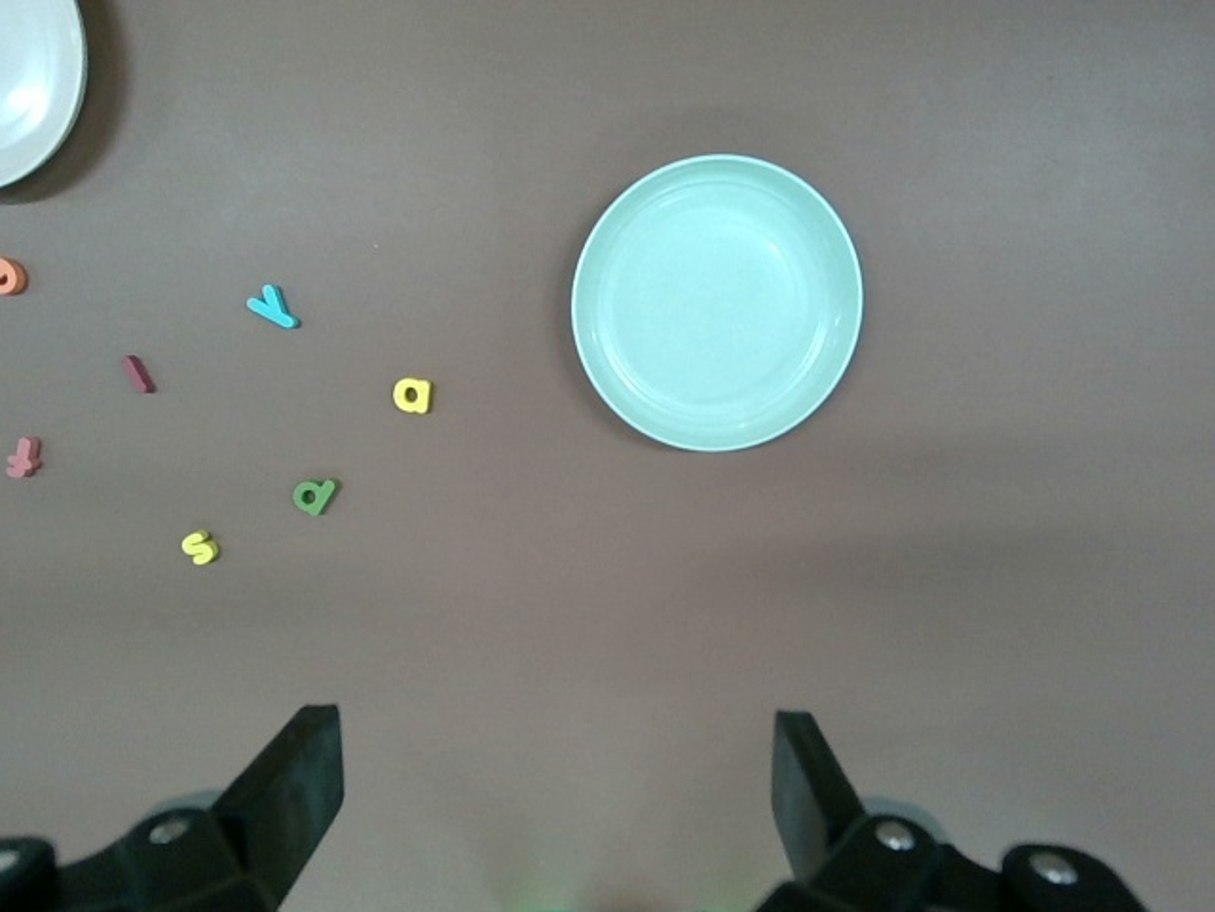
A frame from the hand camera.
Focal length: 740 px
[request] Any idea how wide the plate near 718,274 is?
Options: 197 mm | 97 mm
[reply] 197 mm
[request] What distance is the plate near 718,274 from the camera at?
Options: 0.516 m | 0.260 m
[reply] 0.516 m
